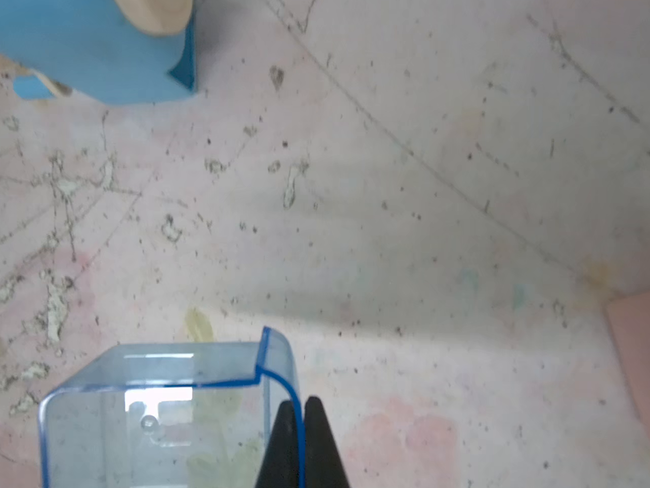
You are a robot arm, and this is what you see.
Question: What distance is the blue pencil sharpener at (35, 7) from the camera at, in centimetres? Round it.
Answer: About 9 centimetres from the camera.

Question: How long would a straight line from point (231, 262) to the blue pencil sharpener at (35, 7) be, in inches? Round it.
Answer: 4 inches

